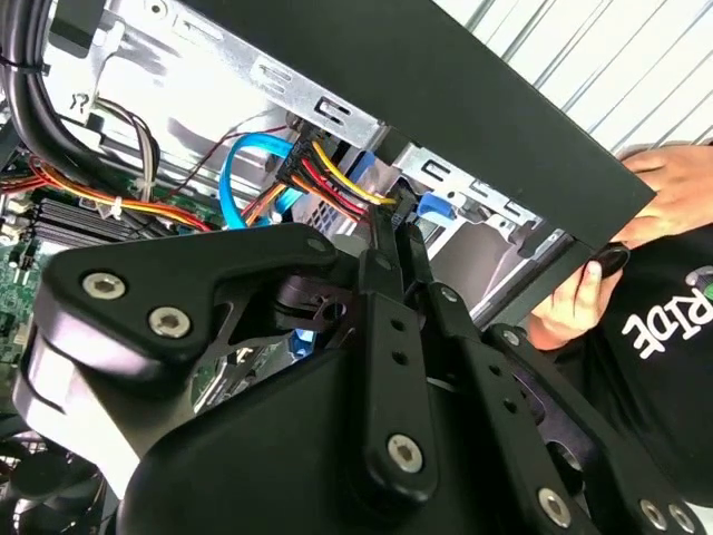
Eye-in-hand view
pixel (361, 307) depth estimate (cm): 10.0
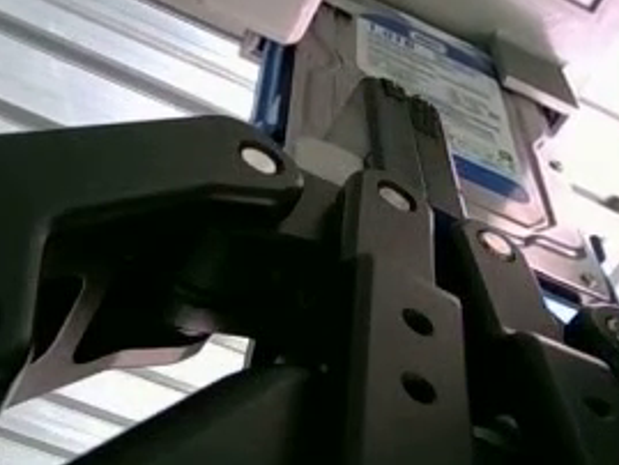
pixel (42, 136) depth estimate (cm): 9.9
